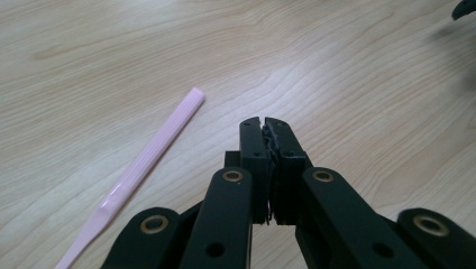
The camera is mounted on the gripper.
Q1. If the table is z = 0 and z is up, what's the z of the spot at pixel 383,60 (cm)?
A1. 0.0

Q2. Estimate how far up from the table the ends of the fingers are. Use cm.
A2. 6.9

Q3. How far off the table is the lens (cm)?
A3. 17.4

